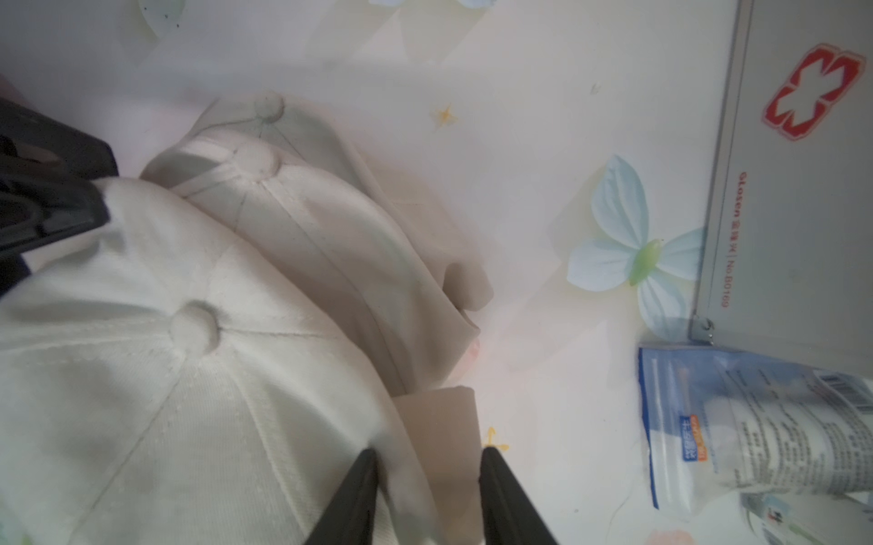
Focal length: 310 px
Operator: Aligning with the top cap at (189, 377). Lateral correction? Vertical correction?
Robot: Left: 7.5 cm and up: 2.1 cm.
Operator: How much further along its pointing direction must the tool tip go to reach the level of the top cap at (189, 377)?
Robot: 1.0 cm.
